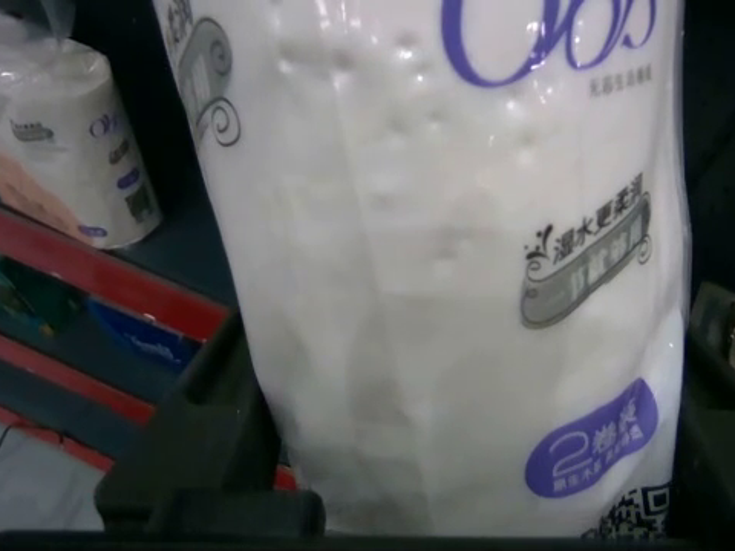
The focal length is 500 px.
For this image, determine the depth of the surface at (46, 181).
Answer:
0.411 m.
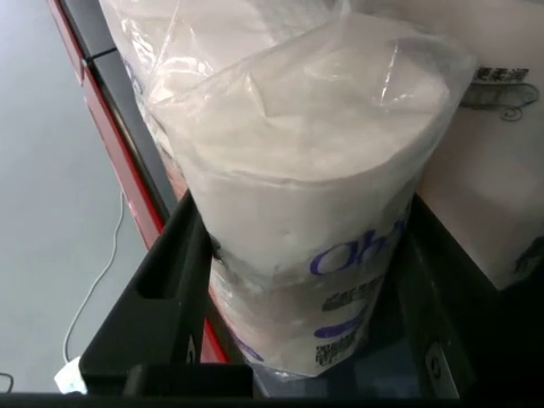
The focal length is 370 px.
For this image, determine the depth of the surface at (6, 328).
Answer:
1.219 m.
